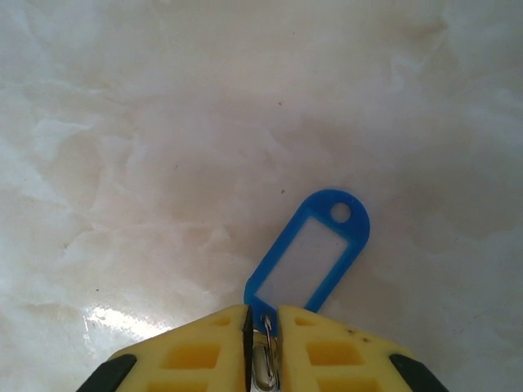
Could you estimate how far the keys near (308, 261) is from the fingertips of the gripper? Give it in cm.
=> 2.2
